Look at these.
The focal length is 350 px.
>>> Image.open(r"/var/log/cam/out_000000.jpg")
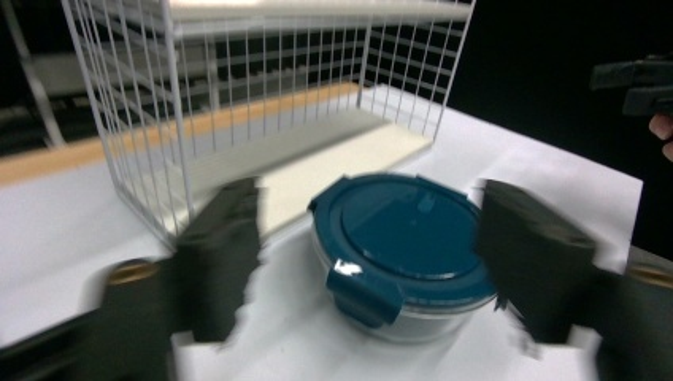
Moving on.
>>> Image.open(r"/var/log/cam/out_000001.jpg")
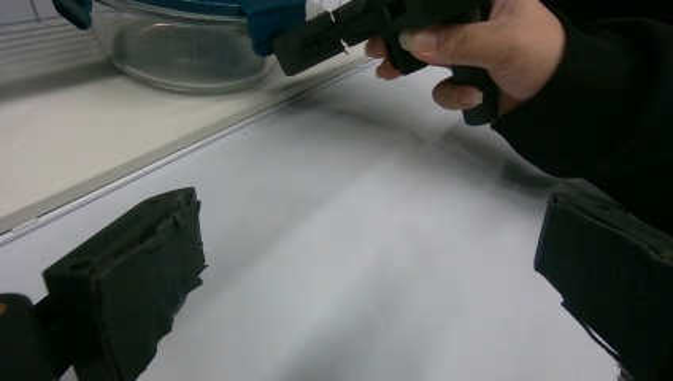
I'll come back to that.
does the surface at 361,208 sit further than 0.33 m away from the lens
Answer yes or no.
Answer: no
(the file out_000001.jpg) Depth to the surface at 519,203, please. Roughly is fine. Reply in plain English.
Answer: 0.26 m from the camera.
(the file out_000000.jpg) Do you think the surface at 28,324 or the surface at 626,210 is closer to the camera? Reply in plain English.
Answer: the surface at 28,324
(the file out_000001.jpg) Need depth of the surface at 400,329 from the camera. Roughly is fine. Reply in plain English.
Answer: Around 0.17 m.
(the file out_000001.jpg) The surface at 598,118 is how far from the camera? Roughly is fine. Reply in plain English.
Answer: Estimated at 0.22 m.
